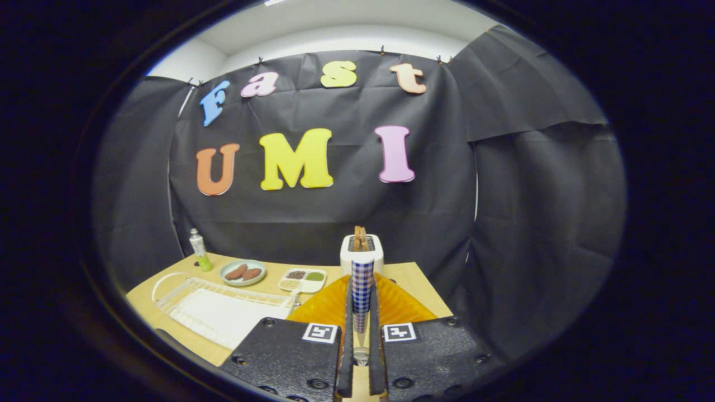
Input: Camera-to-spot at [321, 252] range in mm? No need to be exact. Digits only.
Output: 795
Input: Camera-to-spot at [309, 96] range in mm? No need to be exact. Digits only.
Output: 708
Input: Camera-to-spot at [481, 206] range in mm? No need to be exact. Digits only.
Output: 753
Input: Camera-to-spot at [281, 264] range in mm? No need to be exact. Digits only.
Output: 692
